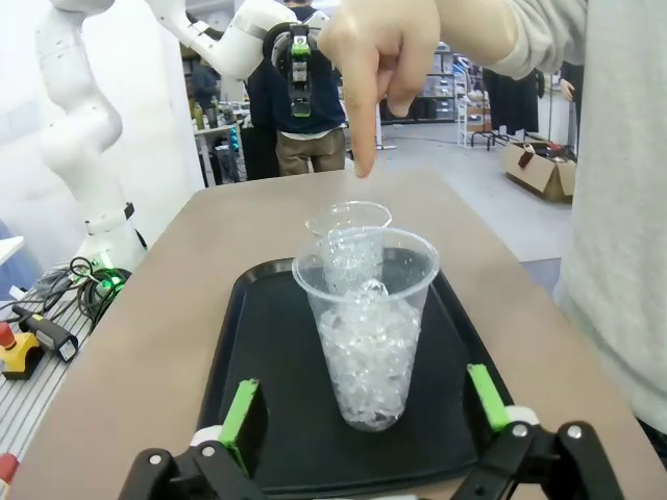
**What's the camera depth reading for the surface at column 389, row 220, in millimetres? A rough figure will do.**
622 millimetres

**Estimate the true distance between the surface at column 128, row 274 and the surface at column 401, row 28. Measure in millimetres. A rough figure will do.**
725 millimetres

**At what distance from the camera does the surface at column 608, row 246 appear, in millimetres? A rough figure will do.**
310 millimetres

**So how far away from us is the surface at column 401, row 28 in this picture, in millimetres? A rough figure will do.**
208 millimetres

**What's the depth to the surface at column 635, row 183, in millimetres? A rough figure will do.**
254 millimetres

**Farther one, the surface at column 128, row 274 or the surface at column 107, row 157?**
the surface at column 107, row 157

